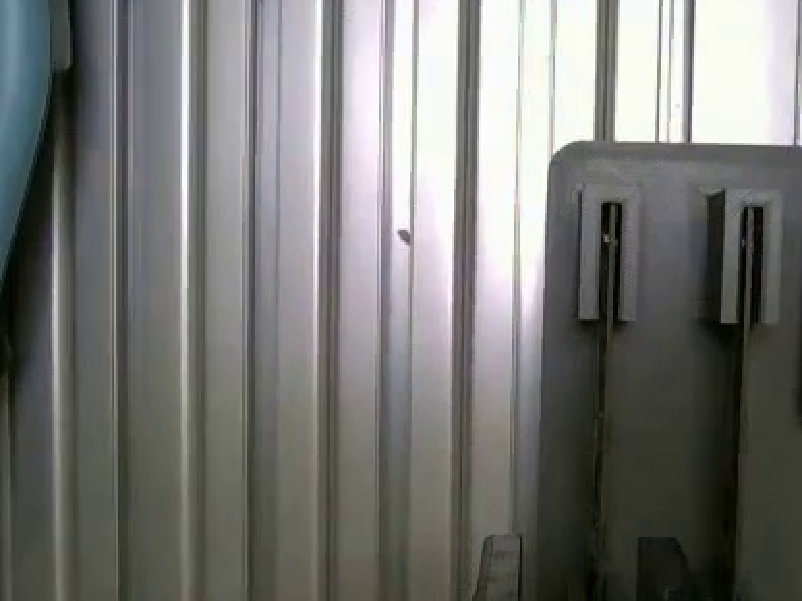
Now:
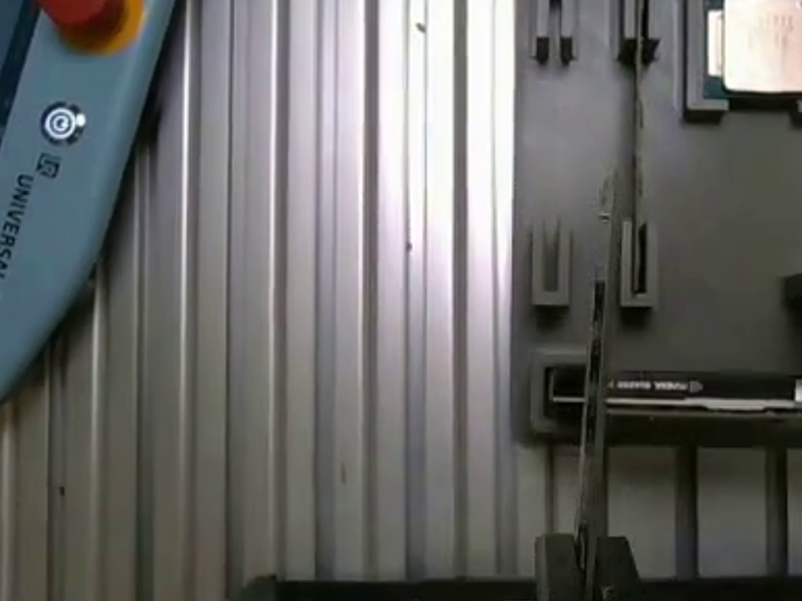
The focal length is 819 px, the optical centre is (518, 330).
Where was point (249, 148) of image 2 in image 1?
[151, 414]
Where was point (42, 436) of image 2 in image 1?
out of view
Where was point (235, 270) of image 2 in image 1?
[134, 586]
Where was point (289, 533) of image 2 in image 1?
out of view
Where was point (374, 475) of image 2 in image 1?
out of view
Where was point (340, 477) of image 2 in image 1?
out of view
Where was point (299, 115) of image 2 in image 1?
[222, 368]
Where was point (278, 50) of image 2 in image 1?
[192, 268]
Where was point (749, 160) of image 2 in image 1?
out of view
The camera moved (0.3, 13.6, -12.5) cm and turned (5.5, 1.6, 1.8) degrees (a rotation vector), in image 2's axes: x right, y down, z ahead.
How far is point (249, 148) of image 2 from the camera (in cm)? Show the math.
Same point in image 1: (151, 414)
Lens distortion: small
With the camera's turn undone = (151, 414) rotated by (-5.5, -1.6, -1.8) degrees = (121, 508)
Parallax in y = 508 - 148 = 360 px
Pixels from centre = 508 - 330 = 178 px
Depth = (focal length * move down - pixels from centre * move ahead) / parallax = (819 * 13.6 - 178 * (-12.5)) / 360 = (11138.4 - (-2225)) / 360 = 13363.4 / 360 = 37.1 cm
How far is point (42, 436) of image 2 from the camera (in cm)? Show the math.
Same point in image 1: out of view, so can't triangulate
Estimated depth: about 36.2 cm
